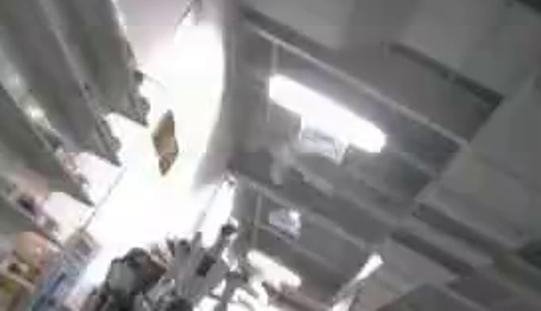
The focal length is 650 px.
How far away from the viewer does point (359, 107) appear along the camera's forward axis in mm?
6281

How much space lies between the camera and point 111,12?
2911mm

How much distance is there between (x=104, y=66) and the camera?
11.511 feet

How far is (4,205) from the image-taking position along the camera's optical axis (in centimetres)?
310.0

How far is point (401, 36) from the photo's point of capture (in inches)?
198.99

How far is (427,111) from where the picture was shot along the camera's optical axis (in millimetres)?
5521

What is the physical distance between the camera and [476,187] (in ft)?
18.515

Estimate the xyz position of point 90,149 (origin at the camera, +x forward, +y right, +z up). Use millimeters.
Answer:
(4010, -1125, 30)

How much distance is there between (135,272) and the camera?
552.9cm

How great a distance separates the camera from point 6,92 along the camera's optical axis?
8.311 ft

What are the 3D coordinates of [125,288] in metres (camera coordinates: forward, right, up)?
(5.505, -1.268, -1.160)
